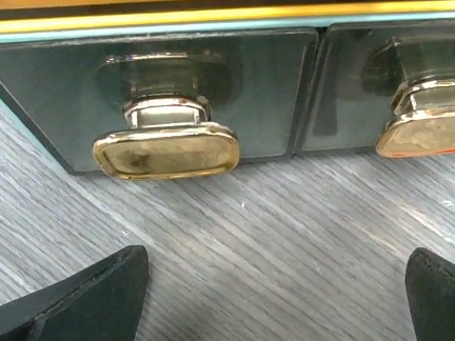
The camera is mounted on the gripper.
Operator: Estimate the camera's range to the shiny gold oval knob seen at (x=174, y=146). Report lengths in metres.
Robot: Approx. 0.118 m.
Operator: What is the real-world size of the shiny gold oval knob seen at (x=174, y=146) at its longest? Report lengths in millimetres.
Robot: Approx. 35 mm.
